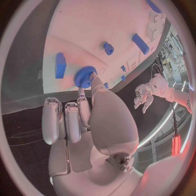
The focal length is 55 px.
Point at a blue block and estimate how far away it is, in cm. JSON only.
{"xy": [60, 65], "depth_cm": 5.3}
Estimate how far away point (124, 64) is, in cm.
18.4
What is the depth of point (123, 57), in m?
0.14
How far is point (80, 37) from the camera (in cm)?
4.9
